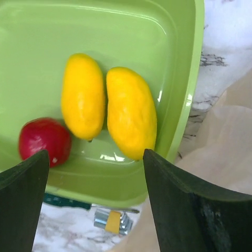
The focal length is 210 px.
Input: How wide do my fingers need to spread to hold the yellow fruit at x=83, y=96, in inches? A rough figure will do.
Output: 2 inches.
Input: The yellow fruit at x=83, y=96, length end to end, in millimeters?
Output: 113 millimeters.
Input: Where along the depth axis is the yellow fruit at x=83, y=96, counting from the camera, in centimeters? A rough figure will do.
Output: 26 centimeters.
